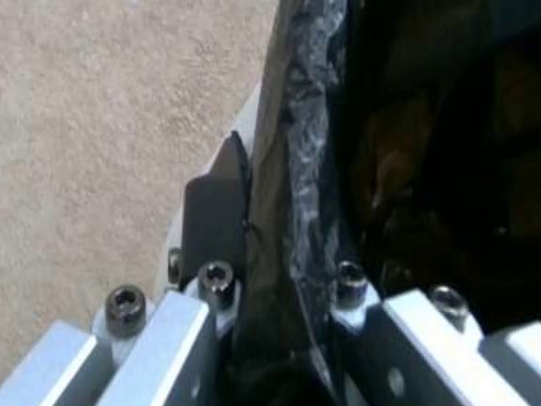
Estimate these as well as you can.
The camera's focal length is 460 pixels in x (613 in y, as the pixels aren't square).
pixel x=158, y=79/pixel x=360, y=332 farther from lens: pixel x=158, y=79
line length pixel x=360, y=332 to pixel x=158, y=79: 50.2 centimeters
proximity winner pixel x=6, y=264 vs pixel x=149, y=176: pixel x=6, y=264
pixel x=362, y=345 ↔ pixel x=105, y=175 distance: 43.7 centimeters
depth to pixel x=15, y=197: 43.4 centimeters
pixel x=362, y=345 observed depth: 9.5 centimeters
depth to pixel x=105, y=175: 48.2 centimeters
